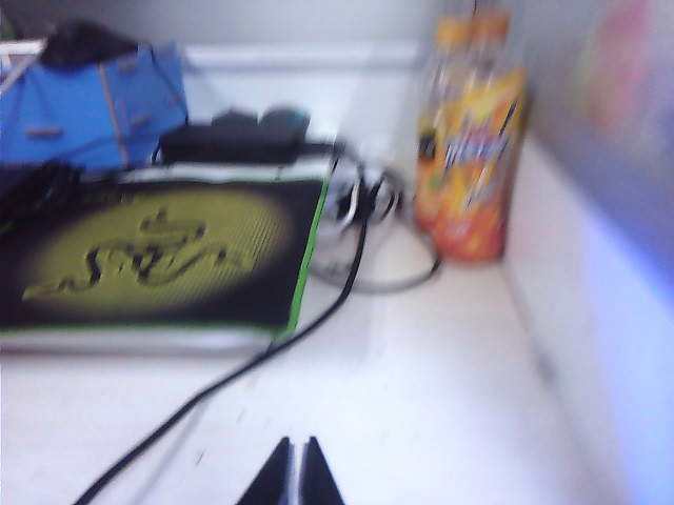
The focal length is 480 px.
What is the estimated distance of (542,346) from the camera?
0.352 metres

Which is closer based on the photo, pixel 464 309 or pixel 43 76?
pixel 464 309

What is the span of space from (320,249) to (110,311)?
0.224 m

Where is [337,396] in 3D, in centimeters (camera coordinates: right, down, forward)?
(-0.4, 10.0, 32.9)

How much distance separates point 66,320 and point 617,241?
1.083ft

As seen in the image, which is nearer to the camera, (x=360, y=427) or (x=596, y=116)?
(x=596, y=116)

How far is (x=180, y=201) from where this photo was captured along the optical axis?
463mm

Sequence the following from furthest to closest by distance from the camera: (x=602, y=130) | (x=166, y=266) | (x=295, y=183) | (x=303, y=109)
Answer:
(x=303, y=109)
(x=295, y=183)
(x=166, y=266)
(x=602, y=130)

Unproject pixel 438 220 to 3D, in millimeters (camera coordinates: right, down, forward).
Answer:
(93, -30, 465)

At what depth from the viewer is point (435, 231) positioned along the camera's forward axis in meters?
0.477

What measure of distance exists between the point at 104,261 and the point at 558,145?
1.131 feet

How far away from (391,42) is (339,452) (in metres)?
0.566

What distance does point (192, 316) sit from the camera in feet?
1.022

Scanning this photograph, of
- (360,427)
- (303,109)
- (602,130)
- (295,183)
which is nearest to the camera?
(602,130)

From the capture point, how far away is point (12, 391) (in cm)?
34.4

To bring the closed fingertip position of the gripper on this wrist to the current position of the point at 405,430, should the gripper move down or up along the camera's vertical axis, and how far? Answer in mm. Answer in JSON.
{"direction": "down", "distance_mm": 76}

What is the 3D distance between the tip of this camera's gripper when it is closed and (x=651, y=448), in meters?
0.194

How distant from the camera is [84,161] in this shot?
53.4 centimetres

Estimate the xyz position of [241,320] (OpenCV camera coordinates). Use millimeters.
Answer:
(-65, 45, 309)

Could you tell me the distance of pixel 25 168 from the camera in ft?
1.578

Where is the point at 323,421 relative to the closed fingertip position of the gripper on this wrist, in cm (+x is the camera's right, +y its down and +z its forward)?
(-0.4, 7.3, 21.5)

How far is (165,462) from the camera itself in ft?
0.951

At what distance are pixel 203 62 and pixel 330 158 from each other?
26.6cm

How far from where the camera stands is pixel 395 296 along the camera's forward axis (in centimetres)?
42.3

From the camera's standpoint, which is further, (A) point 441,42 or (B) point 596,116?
(A) point 441,42

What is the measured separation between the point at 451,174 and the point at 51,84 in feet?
1.372

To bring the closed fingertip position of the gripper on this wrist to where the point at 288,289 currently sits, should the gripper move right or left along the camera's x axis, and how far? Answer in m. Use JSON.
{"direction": "left", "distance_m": 0.030}
